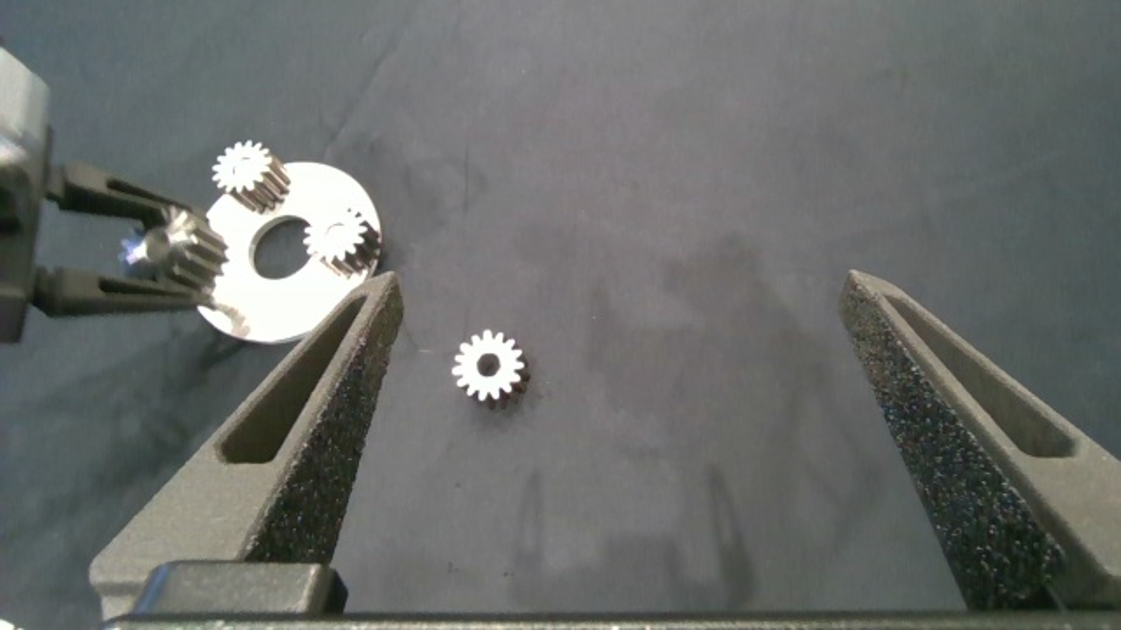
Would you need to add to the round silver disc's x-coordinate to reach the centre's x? Yes.
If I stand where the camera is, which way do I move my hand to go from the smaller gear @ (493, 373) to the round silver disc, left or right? Left.
